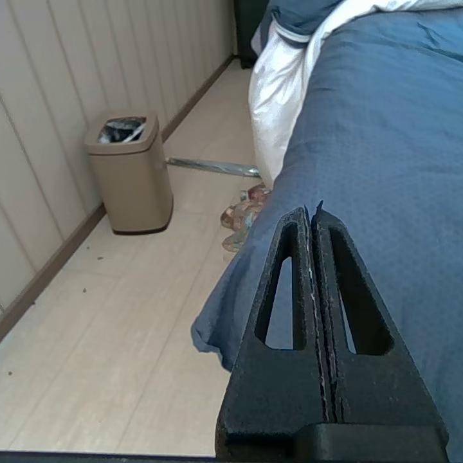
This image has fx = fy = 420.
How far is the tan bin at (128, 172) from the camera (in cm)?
98.4
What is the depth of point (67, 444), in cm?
69.7
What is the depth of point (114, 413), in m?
0.70
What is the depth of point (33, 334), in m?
0.82
